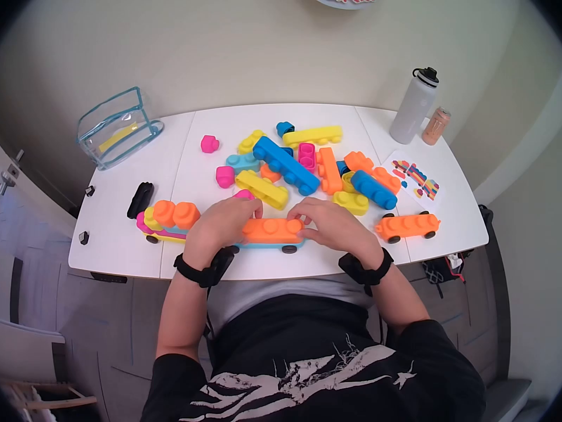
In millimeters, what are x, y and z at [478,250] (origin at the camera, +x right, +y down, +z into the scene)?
(1544, 299, 1124)

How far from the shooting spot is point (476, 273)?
1.066 m

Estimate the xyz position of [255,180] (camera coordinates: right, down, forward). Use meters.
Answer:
(-0.059, -0.070, 0.500)

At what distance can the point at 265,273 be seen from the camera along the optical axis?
1.490 ft

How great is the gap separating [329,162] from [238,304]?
40.6cm

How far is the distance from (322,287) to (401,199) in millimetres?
326

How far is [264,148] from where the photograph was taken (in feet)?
1.540

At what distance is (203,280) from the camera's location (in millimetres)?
305

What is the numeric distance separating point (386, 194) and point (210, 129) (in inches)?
22.14

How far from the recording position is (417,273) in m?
1.143

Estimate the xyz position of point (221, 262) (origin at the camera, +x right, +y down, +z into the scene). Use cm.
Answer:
(-10.1, 8.7, 35.1)

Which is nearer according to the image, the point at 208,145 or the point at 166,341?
the point at 166,341

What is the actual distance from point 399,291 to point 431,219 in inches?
10.19

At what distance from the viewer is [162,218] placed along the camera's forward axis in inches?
14.04

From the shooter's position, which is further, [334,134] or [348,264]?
[334,134]

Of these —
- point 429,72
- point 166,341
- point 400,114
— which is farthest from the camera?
point 400,114

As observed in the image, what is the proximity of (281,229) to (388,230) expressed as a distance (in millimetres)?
255

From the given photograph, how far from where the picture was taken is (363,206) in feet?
1.579

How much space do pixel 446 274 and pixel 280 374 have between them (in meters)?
1.271

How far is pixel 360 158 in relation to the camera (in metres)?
0.499

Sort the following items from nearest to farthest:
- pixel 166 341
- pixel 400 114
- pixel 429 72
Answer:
pixel 166 341, pixel 429 72, pixel 400 114

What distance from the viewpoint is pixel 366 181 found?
17.60 inches
